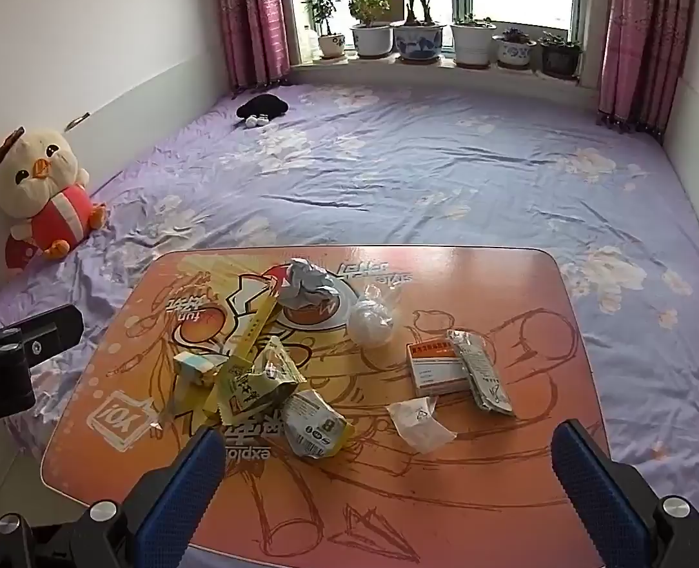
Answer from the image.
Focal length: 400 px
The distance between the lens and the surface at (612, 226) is 878 mm.
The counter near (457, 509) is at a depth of 253 mm.
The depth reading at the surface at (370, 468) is 291 mm.
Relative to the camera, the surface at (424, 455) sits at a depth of 292 mm.
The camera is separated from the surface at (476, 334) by 379 mm.
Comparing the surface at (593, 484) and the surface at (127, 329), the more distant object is the surface at (127, 329).
